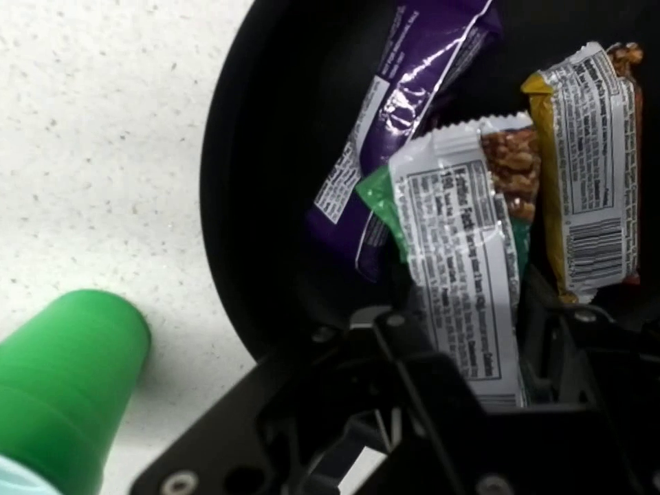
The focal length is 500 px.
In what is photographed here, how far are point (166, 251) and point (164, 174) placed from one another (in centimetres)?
4.4

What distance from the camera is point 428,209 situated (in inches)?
6.08

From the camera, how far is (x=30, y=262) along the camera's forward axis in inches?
11.08

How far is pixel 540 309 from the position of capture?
5.35 inches

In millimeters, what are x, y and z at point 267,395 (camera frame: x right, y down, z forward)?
(-12, 29, 101)

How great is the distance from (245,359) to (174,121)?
0.144m

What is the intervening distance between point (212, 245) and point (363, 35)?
11.0cm

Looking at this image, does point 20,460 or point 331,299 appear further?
point 331,299

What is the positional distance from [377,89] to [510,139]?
64 millimetres

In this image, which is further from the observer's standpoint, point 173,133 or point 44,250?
point 44,250

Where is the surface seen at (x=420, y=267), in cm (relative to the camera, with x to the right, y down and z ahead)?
(2.9, 0.6, 15.8)

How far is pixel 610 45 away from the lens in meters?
0.213

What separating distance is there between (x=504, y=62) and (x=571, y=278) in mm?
108

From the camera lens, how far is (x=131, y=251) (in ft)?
0.904

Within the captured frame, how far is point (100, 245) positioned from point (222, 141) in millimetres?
127

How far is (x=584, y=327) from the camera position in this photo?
0.114 metres

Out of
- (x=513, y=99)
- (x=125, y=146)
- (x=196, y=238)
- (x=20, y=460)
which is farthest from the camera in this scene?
(x=196, y=238)

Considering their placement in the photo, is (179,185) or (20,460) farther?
(179,185)

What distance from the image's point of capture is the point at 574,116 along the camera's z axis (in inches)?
8.02

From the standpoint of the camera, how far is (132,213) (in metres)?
0.265

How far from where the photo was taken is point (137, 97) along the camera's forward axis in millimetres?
237

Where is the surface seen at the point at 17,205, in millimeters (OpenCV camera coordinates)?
(-156, -21, 266)

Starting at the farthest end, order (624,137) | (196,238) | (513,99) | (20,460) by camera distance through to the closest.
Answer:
(196,238), (513,99), (624,137), (20,460)
